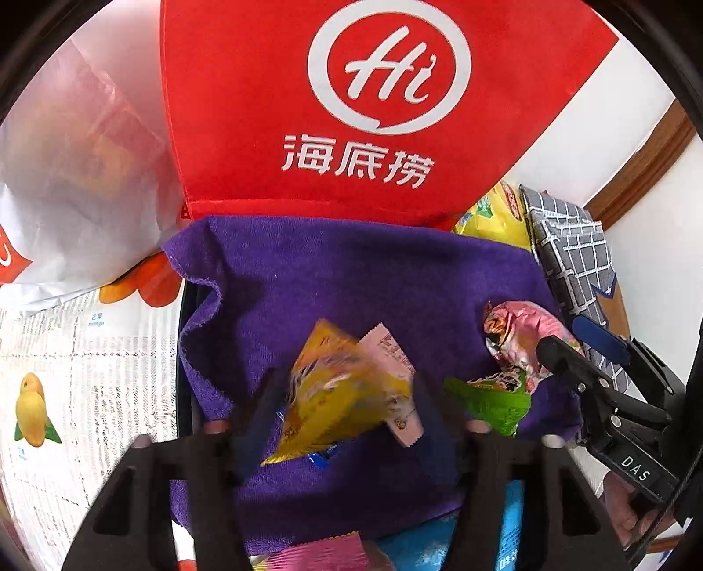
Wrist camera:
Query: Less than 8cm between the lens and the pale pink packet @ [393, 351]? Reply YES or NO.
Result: NO
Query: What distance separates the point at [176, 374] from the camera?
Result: It's roughly 12.0cm from the lens.
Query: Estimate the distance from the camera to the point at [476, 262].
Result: It's roughly 23.8cm from the lens.
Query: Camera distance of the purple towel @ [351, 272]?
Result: Roughly 21.0cm from the viewpoint.
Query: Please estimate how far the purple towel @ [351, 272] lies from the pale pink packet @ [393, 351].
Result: My estimate is 7.1cm.
